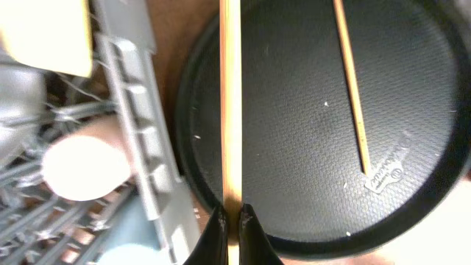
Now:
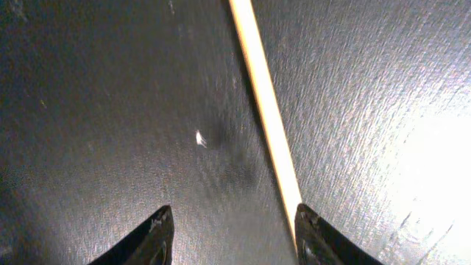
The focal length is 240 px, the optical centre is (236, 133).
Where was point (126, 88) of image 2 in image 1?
[309, 72]
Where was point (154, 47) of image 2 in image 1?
[326, 61]
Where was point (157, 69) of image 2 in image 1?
[324, 69]
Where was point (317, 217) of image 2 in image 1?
on the gripper
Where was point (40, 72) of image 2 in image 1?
[279, 55]
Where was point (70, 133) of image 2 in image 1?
[278, 82]
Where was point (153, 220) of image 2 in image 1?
on the gripper
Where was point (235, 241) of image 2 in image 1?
[325, 145]
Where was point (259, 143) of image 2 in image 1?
[349, 107]
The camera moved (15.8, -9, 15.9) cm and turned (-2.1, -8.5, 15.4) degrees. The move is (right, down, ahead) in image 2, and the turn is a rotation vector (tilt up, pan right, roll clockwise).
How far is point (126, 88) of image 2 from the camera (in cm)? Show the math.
Same point in image 1: (309, 72)
Lens distortion: small
With the camera's turn undone = (309, 72) rotated by (2.1, 8.5, -15.4) degrees = (329, 36)
Shift in x = 329 - 126 = 203 px
Pixels from centre = 329 - 236 = 93 px
Depth = (focal length * move right - pixels from centre * move ahead) / shift = (240 * 15.8 - 93 * 15.9) / 203 = (3792 - 1478.7) / 203 = 2313.3 / 203 = 11.4 cm
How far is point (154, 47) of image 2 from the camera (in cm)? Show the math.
Same point in image 1: (326, 61)
Lens distortion: small
With the camera's turn undone = (326, 61) rotated by (2.1, 8.5, -15.4) degrees = (344, 18)
Shift in x = 344 - 154 = 190 px
Pixels from centre = 344 - 236 = 108 px
Depth = (focal length * move right - pixels from centre * move ahead) / shift = (240 * 15.8 - 108 * 15.9) / 190 = (3792 - 1717.2) / 190 = 2074.8 / 190 = 10.9 cm
